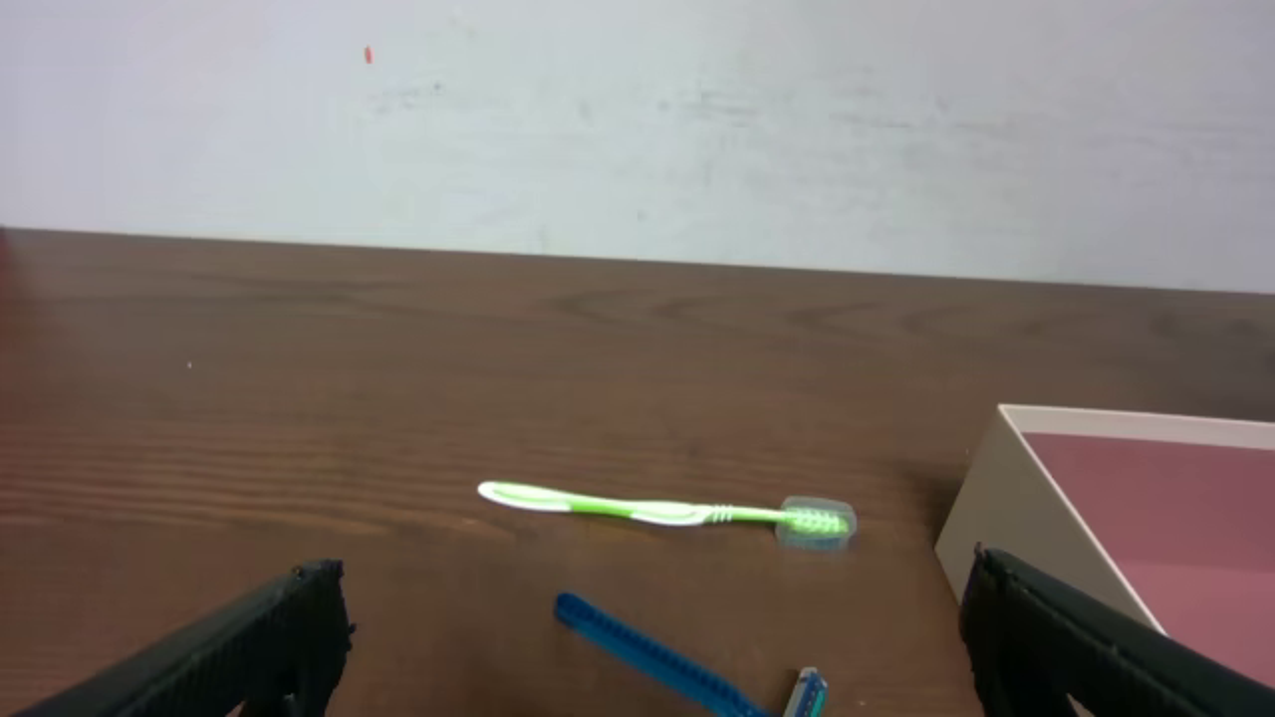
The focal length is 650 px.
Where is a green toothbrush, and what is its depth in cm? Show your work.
Location: (817, 518)
Edge pixels: (511, 507), (856, 525)
Size in pixels = sqrt((856 - 511)**2 + (525 - 507)**2) = 345 px
Actual size ~ 17.5 cm
Depth = focal length * actual size / size in pixels = 650 * 17.5 / 345 = 33.0 cm
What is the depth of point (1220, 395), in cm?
47.8
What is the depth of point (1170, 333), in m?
0.561
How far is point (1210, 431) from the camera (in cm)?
29.2
